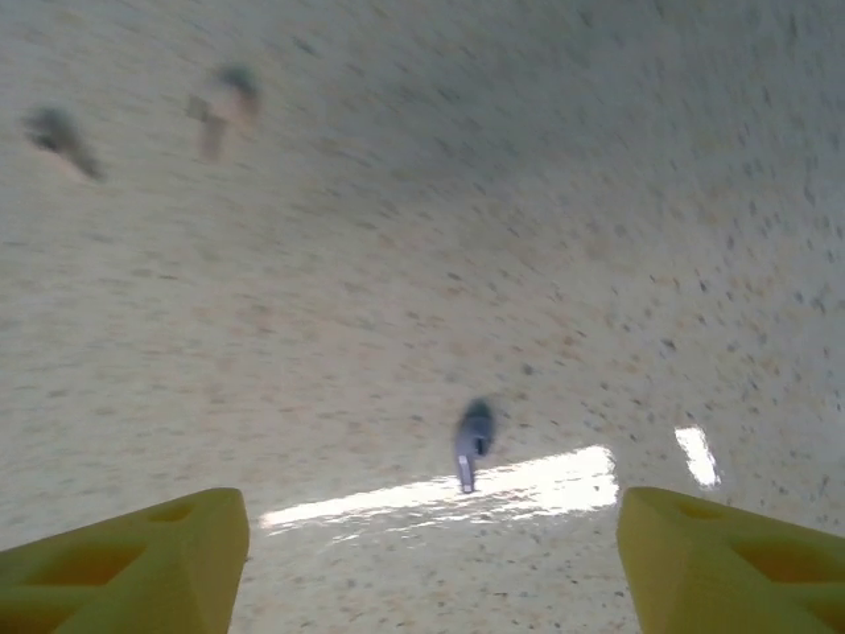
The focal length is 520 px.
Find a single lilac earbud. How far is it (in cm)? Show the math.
Location: (472, 443)
Endpoints: (459, 478), (485, 400)
Size in pixels = sqrt((485 - 459)^2 + (478 - 400)^2) = 82 px
Actual size: about 3.2 cm
Distance = focal length * actual size / size in pixels = 520 * 3.2 / 82 = 20.3 cm
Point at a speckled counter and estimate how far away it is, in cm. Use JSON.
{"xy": [555, 198], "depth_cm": 18.1}
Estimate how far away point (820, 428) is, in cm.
17.8
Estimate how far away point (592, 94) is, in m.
0.17
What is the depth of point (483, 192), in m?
0.18
